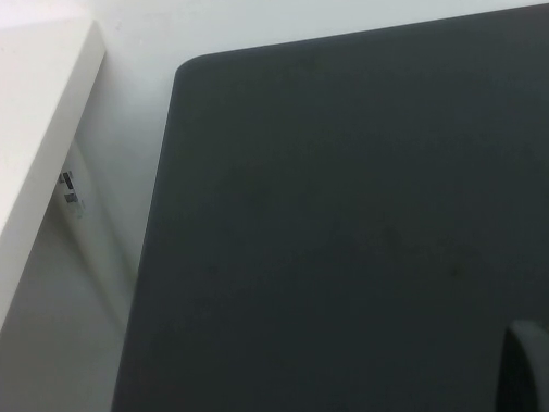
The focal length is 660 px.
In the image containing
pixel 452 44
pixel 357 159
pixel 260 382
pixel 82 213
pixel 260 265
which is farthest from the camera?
pixel 82 213

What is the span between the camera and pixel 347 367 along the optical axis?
376 millimetres

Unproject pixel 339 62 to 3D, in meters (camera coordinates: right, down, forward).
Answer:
(0.066, -0.146, 0.666)

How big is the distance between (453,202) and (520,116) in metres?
0.12

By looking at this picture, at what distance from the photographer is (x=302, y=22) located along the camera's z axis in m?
0.71

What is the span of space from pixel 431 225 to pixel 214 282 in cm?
15.4

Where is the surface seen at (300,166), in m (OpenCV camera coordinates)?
(0.021, -0.032, 0.534)

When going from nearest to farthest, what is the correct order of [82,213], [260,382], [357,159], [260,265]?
1. [260,382]
2. [260,265]
3. [357,159]
4. [82,213]

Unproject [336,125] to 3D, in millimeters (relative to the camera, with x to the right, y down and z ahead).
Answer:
(54, -70, 575)

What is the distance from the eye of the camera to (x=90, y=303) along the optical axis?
38.58 inches

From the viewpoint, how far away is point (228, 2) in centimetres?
69.5

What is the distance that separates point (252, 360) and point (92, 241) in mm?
523

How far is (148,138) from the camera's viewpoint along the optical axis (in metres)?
0.80

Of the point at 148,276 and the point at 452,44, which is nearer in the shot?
the point at 148,276

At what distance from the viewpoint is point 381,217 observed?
1.545 ft

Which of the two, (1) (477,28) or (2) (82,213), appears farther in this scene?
(2) (82,213)

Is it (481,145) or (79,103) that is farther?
(79,103)

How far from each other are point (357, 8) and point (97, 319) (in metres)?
0.60

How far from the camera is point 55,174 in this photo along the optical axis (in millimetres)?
540

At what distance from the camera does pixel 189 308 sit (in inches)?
16.93

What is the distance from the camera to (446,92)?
23.23 inches

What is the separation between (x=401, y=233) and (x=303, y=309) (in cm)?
9.3

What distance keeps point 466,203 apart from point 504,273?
0.07m
